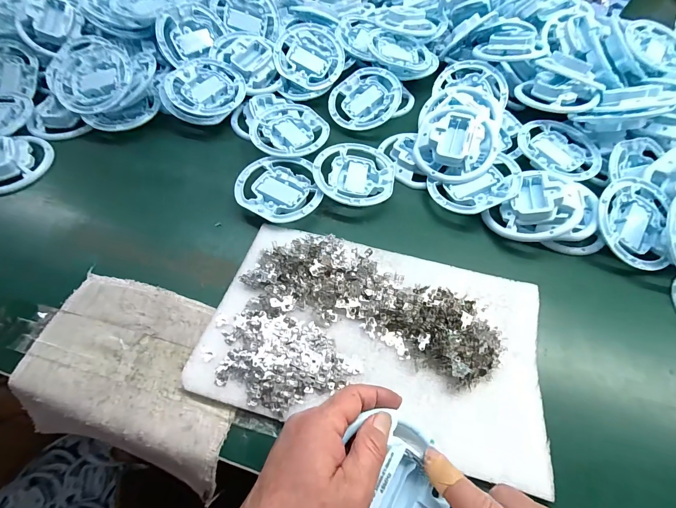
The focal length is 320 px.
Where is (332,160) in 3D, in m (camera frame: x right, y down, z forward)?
(-0.007, -0.121, 0.419)

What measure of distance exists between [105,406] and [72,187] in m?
0.30

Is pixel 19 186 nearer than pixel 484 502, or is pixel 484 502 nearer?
pixel 484 502

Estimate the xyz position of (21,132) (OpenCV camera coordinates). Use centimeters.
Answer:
(-45.9, -17.6, 47.0)

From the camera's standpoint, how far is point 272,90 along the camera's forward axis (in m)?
0.50

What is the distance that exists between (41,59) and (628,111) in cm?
84.6

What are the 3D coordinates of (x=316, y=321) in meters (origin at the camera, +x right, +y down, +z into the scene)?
(-0.021, 0.065, 0.314)

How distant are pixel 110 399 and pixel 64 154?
1.226 feet

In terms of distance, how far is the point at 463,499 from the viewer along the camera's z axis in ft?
0.66

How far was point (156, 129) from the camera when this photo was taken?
485 millimetres

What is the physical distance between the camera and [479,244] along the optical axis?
1.284 ft

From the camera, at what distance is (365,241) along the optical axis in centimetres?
37.6

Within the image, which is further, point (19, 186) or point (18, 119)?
point (18, 119)

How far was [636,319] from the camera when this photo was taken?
0.35 metres

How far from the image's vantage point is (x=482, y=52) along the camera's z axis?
50.4cm

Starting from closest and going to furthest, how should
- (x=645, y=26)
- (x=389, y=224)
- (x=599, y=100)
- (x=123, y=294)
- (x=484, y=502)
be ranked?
(x=484, y=502) → (x=123, y=294) → (x=389, y=224) → (x=599, y=100) → (x=645, y=26)

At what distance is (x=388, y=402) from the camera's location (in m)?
0.26

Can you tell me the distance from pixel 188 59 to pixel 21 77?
25.4cm

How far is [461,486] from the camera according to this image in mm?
207

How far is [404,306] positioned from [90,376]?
0.29 metres

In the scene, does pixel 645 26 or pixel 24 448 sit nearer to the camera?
pixel 645 26

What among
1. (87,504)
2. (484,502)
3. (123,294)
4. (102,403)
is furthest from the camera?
(87,504)

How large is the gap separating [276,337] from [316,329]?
38 mm
